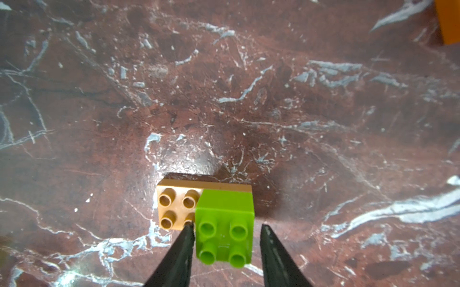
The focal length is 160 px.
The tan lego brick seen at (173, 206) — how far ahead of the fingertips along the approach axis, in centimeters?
Looks like 1.6 cm.

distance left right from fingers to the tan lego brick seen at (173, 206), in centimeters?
Approximately 3.6 cm to the left.

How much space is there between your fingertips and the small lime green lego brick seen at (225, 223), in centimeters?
Around 1.2 cm to the small lime green lego brick seen at (225, 223).

